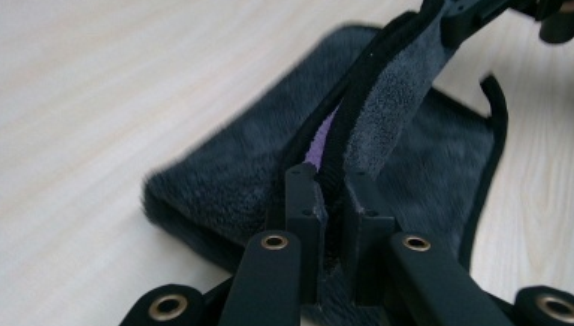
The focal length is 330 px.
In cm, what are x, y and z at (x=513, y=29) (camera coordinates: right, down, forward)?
(26.9, -15.9, 37.7)

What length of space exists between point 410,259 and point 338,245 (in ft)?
0.102

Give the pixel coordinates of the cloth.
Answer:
(241, 184)

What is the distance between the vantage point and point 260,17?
0.314 meters

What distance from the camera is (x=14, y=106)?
0.687 feet

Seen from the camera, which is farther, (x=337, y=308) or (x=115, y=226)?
(x=115, y=226)

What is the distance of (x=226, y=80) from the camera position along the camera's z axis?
25.1 centimetres

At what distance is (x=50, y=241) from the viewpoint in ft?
0.529

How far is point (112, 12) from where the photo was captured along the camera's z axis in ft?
0.936

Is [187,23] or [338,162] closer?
[338,162]

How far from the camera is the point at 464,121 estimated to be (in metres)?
0.255

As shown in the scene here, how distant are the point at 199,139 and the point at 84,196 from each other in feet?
0.234

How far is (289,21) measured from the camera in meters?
0.317

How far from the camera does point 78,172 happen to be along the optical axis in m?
0.186

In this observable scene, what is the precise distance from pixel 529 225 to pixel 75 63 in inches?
13.20

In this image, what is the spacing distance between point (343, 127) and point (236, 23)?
0.224 metres

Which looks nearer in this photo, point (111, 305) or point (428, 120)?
point (111, 305)

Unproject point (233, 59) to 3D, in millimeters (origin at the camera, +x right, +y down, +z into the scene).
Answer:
(-43, -85, 269)
